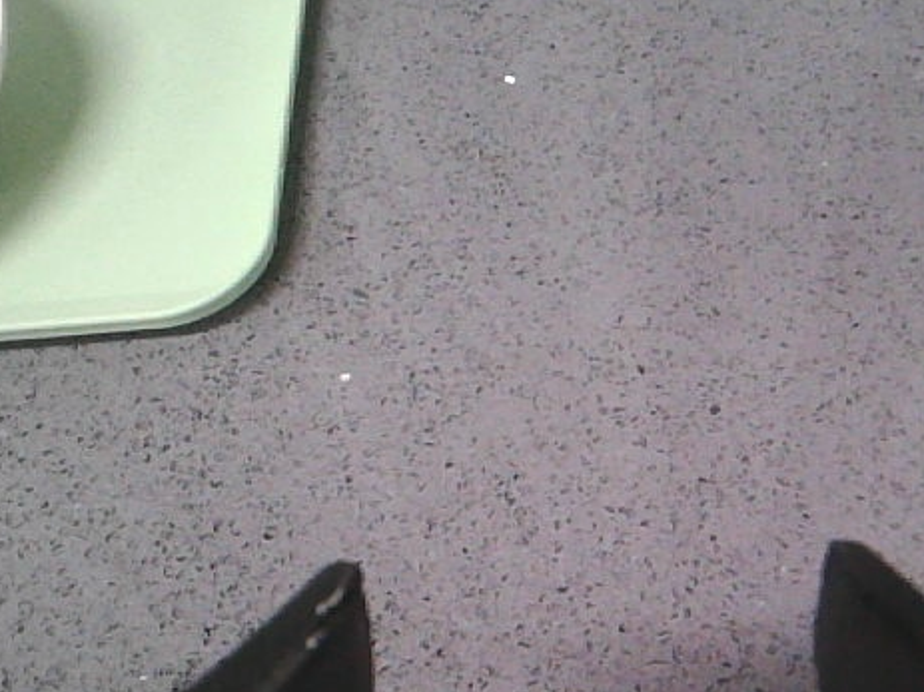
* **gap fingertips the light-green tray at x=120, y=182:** 316 mm
